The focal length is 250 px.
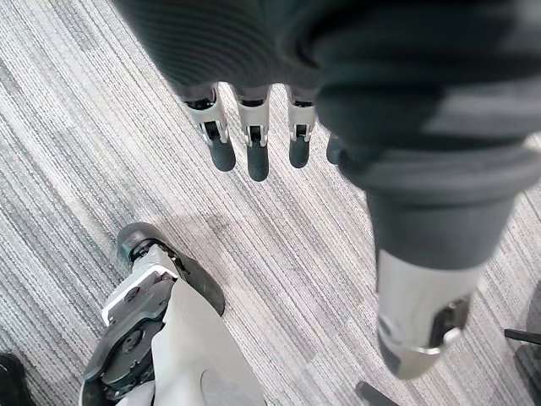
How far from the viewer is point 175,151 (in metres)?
0.43

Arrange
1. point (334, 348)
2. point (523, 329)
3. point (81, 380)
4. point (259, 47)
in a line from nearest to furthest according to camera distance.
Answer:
point (259, 47)
point (81, 380)
point (334, 348)
point (523, 329)

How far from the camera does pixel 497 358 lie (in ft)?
1.88

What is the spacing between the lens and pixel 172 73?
8.0cm

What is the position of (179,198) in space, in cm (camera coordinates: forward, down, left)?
(42.5, -2.1, 16.2)

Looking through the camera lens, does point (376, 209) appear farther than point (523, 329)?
No

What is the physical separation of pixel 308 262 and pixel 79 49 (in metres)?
0.52

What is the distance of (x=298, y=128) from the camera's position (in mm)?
144

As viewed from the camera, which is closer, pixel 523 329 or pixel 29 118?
pixel 29 118

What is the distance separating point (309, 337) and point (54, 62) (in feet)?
2.02

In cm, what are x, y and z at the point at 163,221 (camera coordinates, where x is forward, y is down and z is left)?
(41.4, 1.7, 18.4)

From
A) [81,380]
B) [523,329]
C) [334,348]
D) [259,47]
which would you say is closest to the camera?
[259,47]

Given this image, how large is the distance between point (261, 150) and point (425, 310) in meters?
0.12

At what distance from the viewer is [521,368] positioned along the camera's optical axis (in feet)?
1.96

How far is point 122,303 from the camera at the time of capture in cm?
24.1

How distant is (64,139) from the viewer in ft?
1.28

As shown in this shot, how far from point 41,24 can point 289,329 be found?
636 millimetres

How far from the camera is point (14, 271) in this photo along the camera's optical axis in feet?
1.18

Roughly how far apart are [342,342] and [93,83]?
61.4 centimetres

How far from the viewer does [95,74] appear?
409mm

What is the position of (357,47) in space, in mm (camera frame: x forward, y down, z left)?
(48, -30, -15)

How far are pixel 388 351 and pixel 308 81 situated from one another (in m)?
0.08

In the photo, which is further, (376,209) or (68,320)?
(68,320)
